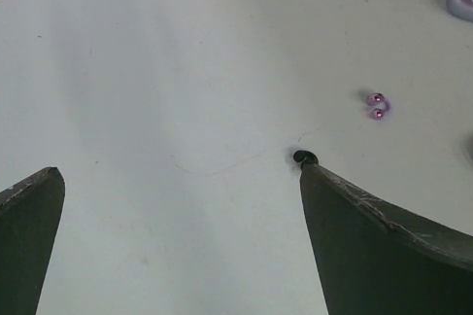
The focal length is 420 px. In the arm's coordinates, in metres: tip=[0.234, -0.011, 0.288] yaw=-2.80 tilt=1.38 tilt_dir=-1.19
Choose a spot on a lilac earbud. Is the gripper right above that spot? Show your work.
Lilac earbud: at (377, 98)
Spot straight below the gripper: (243, 286)
Gap right in the picture: about 0.159 m
Gap up in the picture: about 0.187 m
Picture right, in the arm's axes = (cos(yaw), sin(yaw)) = (cos(-2.80), sin(-2.80)) = (-0.942, -0.335)
Picture up, in the arm's axes = (-sin(yaw), cos(yaw)) = (0.335, -0.942)
Move = gap right * picture right + gap up * picture up = 0.159 * (-0.942, -0.335) + 0.187 * (0.335, -0.942) = (-0.087, -0.229) m
New position = tip + move = (0.234, -0.011) + (-0.087, -0.229) = (0.147, -0.240) m
Distance to move = sqrt((-0.087)^2 + (-0.229)^2) = 0.245 m
Lined up (within 0.02 m)? 0.245 >= 0.02, so no
